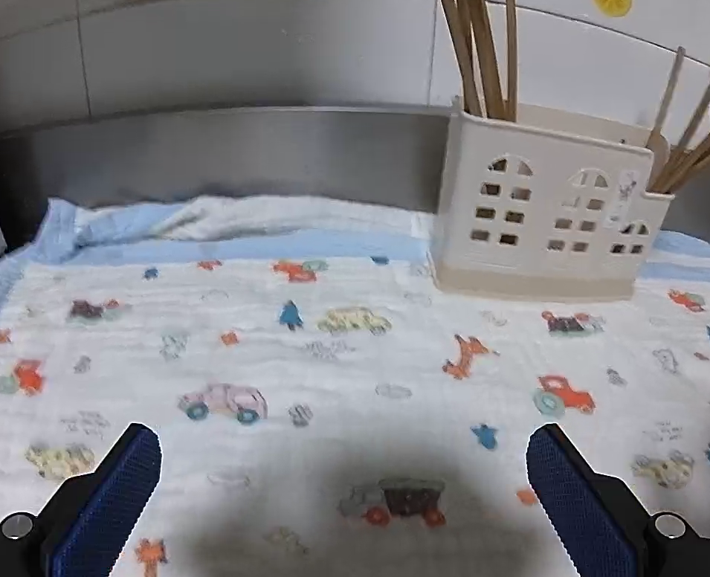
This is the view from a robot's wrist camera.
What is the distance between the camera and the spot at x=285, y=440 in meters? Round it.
0.25 metres.
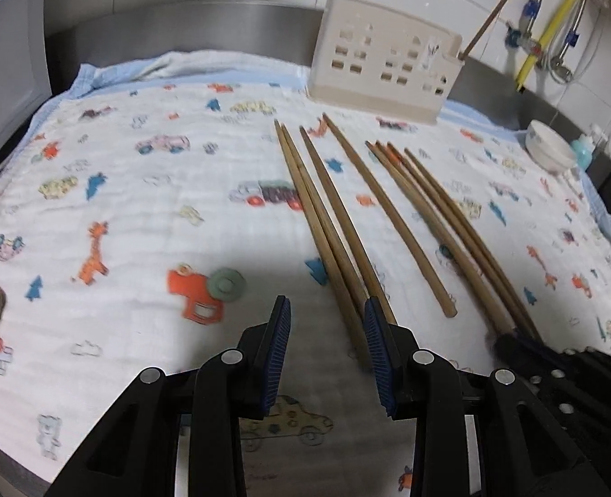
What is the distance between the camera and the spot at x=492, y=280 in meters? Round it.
0.18 metres.
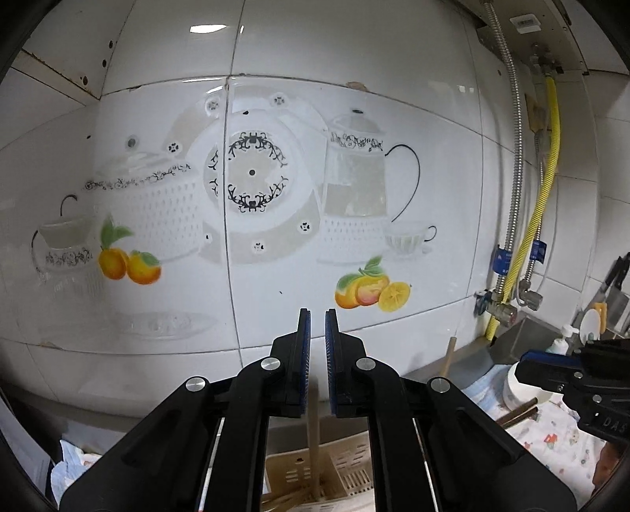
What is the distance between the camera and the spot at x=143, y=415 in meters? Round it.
0.20 metres.
